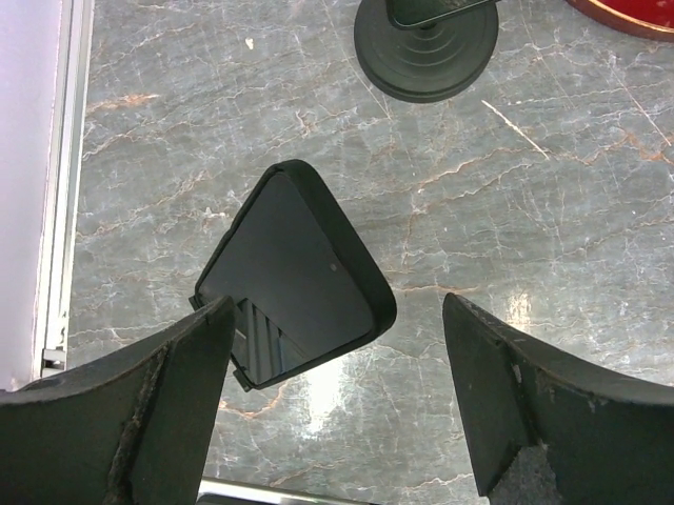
- depth order pixel 50,43 vs pixel 54,390 - farther: pixel 50,43
- pixel 64,32 camera depth: 39.1 cm
- pixel 50,43–pixel 64,32 distance: 1.9 cm
- pixel 345,225 range from camera: 14.4 cm
- point-to-point distance pixel 281,147–pixel 533,312: 24.2 cm
- which farther pixel 281,147 vs pixel 117,417: pixel 281,147
- pixel 533,312 observed depth: 32.0 cm
- spatial distance pixel 54,390 to pixel 345,225: 9.6 cm
